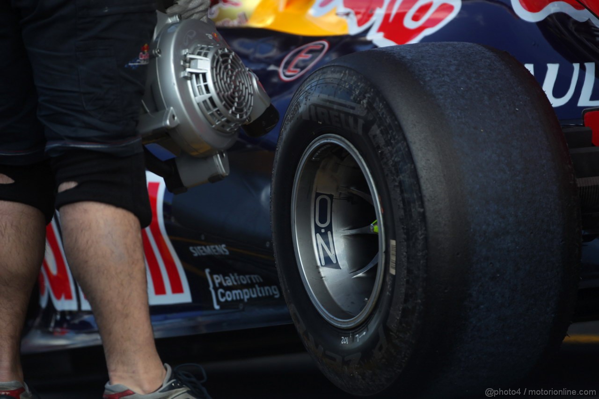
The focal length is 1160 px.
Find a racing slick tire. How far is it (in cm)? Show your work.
Position in the image: (427, 220)
Edges: (407, 45), (443, 397)
Apparent size = sqrt((443 - 407)^2 + (397 - 45)^2) = 354 px
Actual size ≈ 59.5 cm
Depth = focal length * actual size / apparent size = 1160 * 59.5 / 354 = 195.0 cm
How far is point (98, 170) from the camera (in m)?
2.06
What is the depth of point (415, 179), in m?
1.88
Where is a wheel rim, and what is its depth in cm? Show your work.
Position in the image: (338, 231)
Edges: (327, 134), (348, 328)
Apparent size = sqrt((348 - 327)^2 + (328 - 134)^2) = 195 px
Actual size ≈ 37.9 cm
Depth = focal length * actual size / apparent size = 1160 * 37.9 / 195 = 225.5 cm
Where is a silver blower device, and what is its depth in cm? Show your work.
Position in the image: (199, 103)
Edges: (193, 20), (202, 182)
Apparent size = sqrt((202 - 193)^2 + (182 - 20)^2) = 162 px
Actual size ≈ 30.8 cm
Depth = focal length * actual size / apparent size = 1160 * 30.8 / 162 = 220.5 cm
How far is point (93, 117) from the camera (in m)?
2.03
